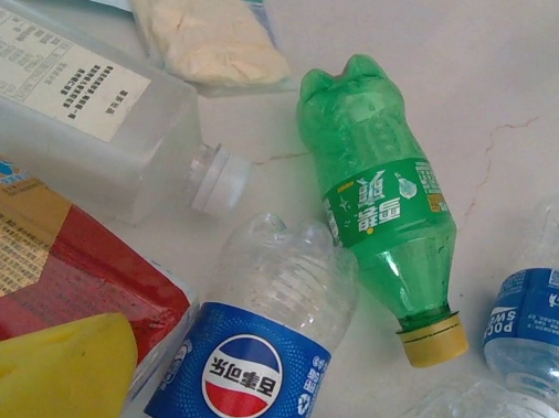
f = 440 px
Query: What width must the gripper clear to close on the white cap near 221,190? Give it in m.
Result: roughly 0.018m
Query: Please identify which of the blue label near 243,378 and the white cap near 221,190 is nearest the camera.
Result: the blue label
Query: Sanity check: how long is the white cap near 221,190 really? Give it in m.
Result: roughly 0.028m
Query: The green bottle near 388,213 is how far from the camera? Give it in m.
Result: roughly 0.199m
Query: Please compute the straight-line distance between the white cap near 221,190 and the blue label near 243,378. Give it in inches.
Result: roughly 3.0in
